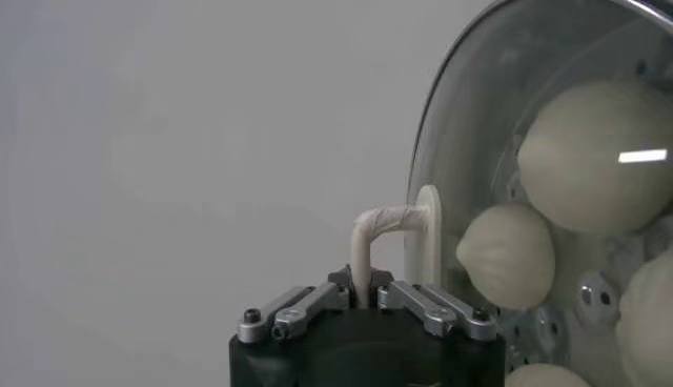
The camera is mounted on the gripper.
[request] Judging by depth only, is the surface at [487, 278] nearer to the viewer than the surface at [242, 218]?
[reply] Yes
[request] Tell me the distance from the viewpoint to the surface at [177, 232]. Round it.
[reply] It's 19 in away.
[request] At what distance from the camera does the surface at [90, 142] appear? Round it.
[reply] It's about 18 in away.
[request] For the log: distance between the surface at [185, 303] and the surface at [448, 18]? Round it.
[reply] It's about 22 in.
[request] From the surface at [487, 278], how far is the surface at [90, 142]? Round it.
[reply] Somewhere around 20 in.
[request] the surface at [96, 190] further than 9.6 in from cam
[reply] Yes
